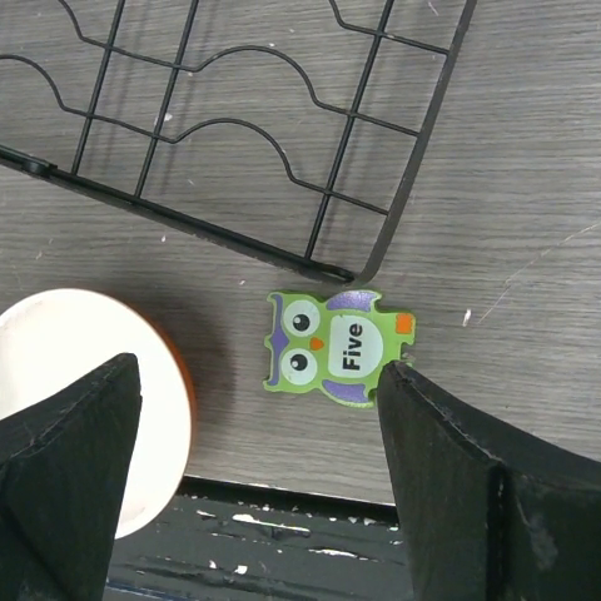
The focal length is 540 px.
Gripper needs to go left or right to reach the green owl at [332, 343]?
right
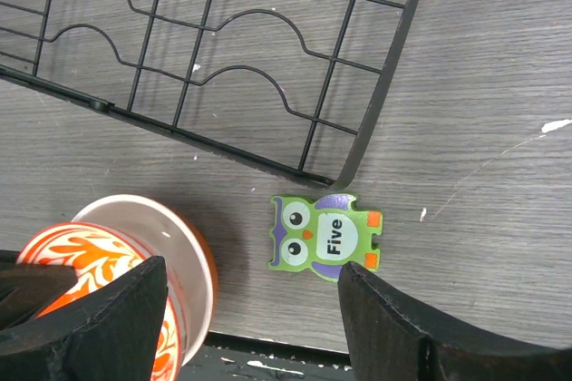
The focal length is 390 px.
Gripper needs to go left or right to reach the green owl at [322, 233]?
right
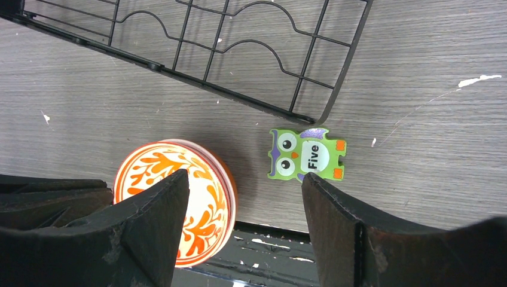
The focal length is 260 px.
Gripper needs to go left or right to reach the unloaded orange bowl at [168, 155]?
left
